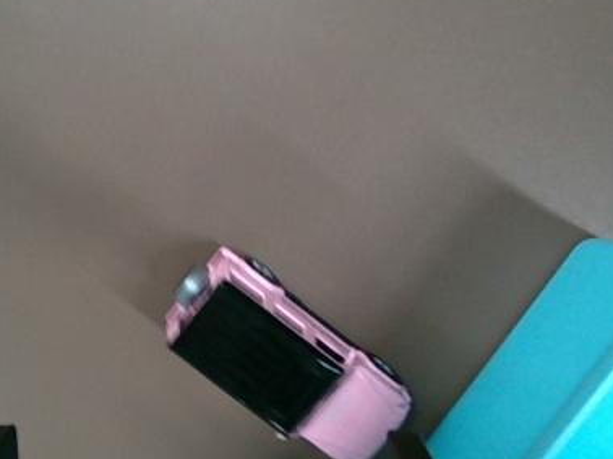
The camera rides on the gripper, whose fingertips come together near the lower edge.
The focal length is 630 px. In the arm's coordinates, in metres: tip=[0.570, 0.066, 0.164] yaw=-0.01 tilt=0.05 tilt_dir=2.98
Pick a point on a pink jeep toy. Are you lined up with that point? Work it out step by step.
Pink jeep toy: pixel (326, 391)
Going straight down, the gripper lands at: (235, 316)
Offset right in the image: about 0.041 m
Offset up in the image: about -0.038 m
Image right, in the arm's axes = (cos(yaw), sin(yaw)) = (cos(-0.01), sin(-0.01)) = (1.000, -0.010)
Image up, in the arm's axes = (-sin(yaw), cos(yaw)) = (0.010, 1.000)
Move = offset right * image right + offset up * image up = 0.041 * (1.000, -0.010) + (-0.038) * (0.010, 1.000) = (0.041, -0.038) m
Target = tip + move = (0.570, 0.066) + (0.041, -0.038) = (0.611, 0.028) m
Length of the move = sqrt(0.041^2 + (-0.038)^2) = 0.056 m
Lined up (within 0.02 m)? 0.056 >= 0.02, so no
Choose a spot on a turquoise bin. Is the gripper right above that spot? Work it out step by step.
Turquoise bin: pixel (610, 422)
Going straight down, the gripper lands at: (235, 316)
Offset right in the image: about 0.195 m
Offset up in the image: about -0.070 m
Image right, in the arm's axes = (cos(yaw), sin(yaw)) = (cos(-0.01), sin(-0.01)) = (1.000, -0.010)
Image up, in the arm's axes = (-sin(yaw), cos(yaw)) = (0.010, 1.000)
Move = offset right * image right + offset up * image up = 0.195 * (1.000, -0.010) + (-0.070) * (0.010, 1.000) = (0.194, -0.072) m
Target = tip + move = (0.570, 0.066) + (0.194, -0.072) = (0.764, -0.006) m
Length of the move = sqrt(0.194^2 + (-0.072)^2) = 0.207 m
Lined up (within 0.02 m)? 0.207 >= 0.02, so no
